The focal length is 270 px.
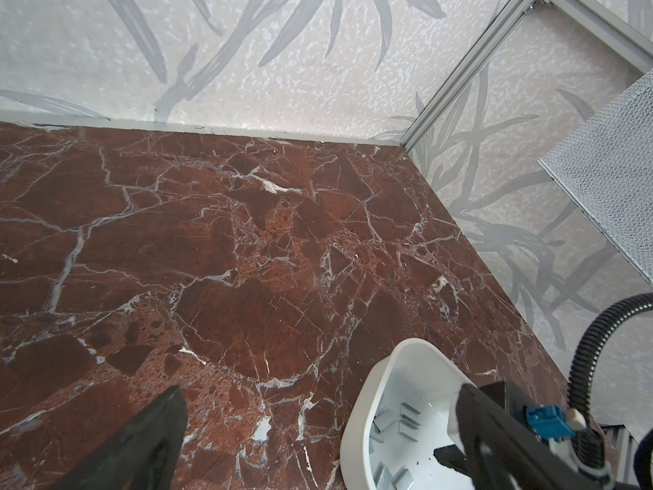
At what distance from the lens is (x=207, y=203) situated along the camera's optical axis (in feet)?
1.140

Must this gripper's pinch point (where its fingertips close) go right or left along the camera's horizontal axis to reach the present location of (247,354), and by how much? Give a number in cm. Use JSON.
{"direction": "left", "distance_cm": 7.8}

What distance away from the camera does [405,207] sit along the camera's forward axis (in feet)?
1.892

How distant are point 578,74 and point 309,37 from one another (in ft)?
1.643

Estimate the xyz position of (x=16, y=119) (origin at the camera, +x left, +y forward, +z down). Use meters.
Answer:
(0.333, 0.287, -0.126)

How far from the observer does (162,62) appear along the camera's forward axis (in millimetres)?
346

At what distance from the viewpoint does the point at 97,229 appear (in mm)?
270

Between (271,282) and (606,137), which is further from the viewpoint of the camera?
(606,137)

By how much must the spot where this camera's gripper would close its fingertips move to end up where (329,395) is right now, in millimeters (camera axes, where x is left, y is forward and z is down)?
(-6, 206, 102)

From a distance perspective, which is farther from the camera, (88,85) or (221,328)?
(88,85)

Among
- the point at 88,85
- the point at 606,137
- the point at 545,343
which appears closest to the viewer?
the point at 88,85

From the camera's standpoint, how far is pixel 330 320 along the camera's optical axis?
0.349 m

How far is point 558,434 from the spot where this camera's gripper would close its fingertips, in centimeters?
14.7

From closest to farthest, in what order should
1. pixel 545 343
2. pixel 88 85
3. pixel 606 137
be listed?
pixel 88 85, pixel 606 137, pixel 545 343

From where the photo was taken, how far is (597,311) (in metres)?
0.547

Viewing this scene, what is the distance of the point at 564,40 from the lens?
521 millimetres

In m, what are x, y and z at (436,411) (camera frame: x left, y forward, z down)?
(-0.138, 0.349, 0.195)

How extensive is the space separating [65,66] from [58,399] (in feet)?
1.065

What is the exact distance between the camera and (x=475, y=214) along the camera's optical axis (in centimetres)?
68.5

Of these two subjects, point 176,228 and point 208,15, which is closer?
point 176,228

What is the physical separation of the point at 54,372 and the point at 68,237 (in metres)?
0.115

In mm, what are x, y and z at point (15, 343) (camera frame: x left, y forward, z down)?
(237, 204, 70)

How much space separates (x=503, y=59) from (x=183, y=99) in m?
0.644

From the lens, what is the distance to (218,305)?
0.291 meters

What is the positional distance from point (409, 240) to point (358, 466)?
367 millimetres

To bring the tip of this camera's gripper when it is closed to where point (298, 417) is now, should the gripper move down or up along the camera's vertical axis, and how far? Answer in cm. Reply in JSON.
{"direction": "down", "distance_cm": 11.0}

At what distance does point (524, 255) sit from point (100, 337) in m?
0.748
